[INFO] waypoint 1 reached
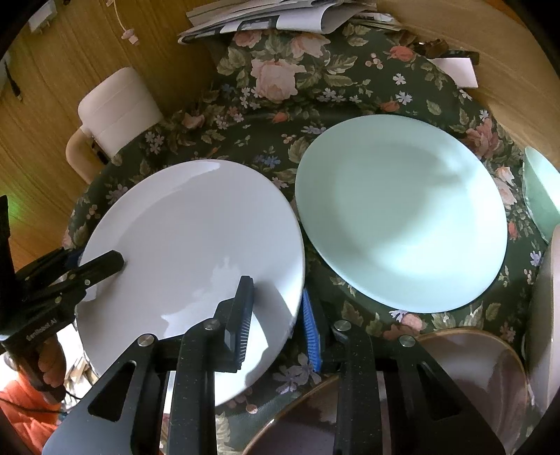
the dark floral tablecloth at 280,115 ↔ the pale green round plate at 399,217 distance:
16.9 cm
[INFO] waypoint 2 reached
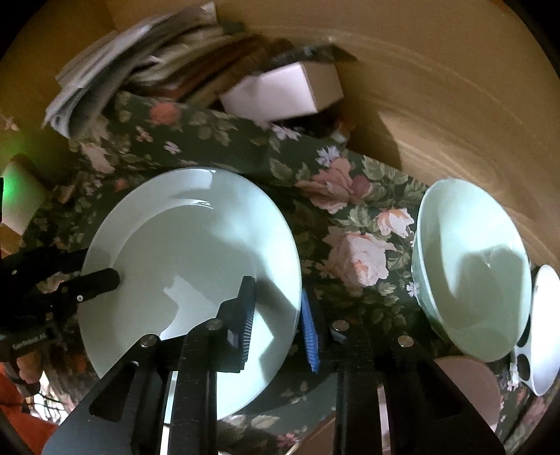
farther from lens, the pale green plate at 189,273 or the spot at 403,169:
The spot at 403,169
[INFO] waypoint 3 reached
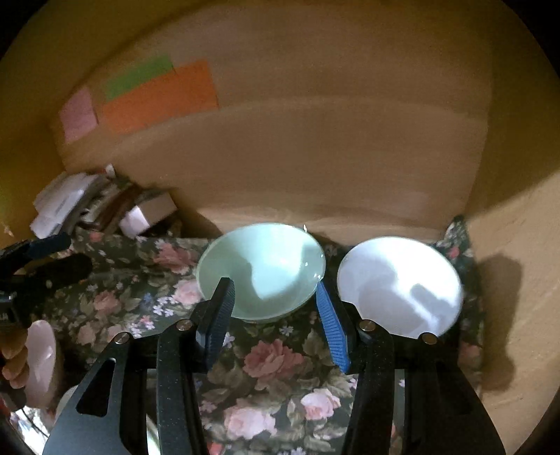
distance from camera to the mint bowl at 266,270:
29.0 cm
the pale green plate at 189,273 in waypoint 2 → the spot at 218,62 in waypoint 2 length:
15.7 cm
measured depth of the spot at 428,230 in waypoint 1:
12.4 cm
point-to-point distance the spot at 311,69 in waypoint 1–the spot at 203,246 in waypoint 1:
17.7 cm
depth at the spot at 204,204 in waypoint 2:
15.4 cm
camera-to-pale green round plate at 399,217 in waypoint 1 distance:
13.5 cm
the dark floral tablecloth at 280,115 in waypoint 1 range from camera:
22.0 cm
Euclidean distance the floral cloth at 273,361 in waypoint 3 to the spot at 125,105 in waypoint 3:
38.0 cm
